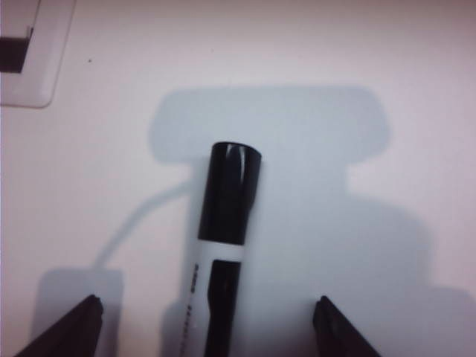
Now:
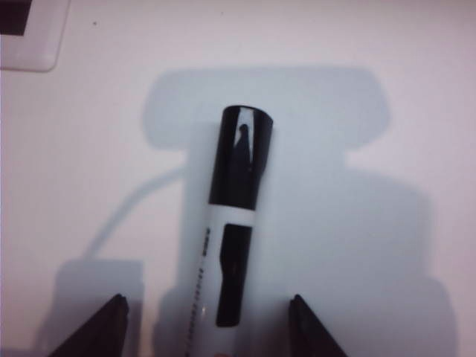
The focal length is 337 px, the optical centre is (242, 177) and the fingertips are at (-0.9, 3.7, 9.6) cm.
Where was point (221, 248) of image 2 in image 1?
[209, 284]
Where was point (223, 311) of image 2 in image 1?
[211, 347]
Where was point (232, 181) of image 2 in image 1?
[220, 217]
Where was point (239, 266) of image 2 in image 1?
[227, 303]
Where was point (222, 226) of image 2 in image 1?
[210, 262]
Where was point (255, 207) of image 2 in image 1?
[244, 242]
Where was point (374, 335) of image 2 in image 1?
out of view
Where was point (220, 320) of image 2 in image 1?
[208, 355]
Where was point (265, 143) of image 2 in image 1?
[254, 180]
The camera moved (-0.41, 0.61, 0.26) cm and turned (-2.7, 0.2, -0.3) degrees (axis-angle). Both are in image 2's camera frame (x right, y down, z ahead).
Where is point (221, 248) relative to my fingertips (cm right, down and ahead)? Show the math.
Same point in image 1: (209, 284)
Lens distortion: small
Corrected for the turn = (209, 284) rotated by (2.7, -0.2, 0.3) degrees = (208, 267)
Disparity in y = 267 − 248 = 19 px
Pixels from centre = 267 − 177 = 90 px
Depth = (focal length × move down − pixels from centre × move ahead) ÷ disparity = (337 × 0.61 − 90 × 0.26) ÷ 19 = (205.57 − 23.4) ÷ 19 = 182.17 ÷ 19 = 9.6 cm
Right of the camera = (x − centre x) × depth ÷ focal length = (221 − 242) × 9.6 ÷ 337 = -0.6 cm
Down from the camera = (y − centre y) × depth ÷ focal length = (248 − 177) × 9.6 ÷ 337 = 2.0 cm
From the fingertips = (right, down, depth) − fingertips = (-0.6, 2.0, 9.6) − (-0.9, 3.7, 9.6) = (0.3, -1.7, 0.0) cm
If I closed now, would that point be between the fingertips? maybe
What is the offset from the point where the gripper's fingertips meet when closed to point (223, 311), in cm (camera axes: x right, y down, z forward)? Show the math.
Same point in image 1: (211, 347)
Lens distortion: small
Corrected for the turn = (211, 347) rotated by (2.7, -0.2, 0.3) degrees = (210, 327)
Disparity in y = 327 − 311 = 16 px
Pixels from centre = 327 − 177 = 150 px
Depth = (focal length × move down − pixels from centre × move ahead) ÷ disparity = (337 × 0.61 − 150 × 0.26) ÷ 16 = (205.57 − 39) ÷ 16 = 166.57 ÷ 16 = 10.4 cm
Right of the camera = (x − centre x) × depth ÷ focal length = (223 − 242) × 10.4 ÷ 337 = -0.6 cm
Down from the camera = (y − centre y) × depth ÷ focal length = (311 − 177) × 10.4 ÷ 337 = 4.1 cm
From the fingertips = (right, down, depth) − fingertips = (-0.6, 4.1, 10.4) − (-0.9, 3.7, 9.6) = (0.3, 0.4, 0.8) cm
If I closed now, would that point be between the fingertips? maybe
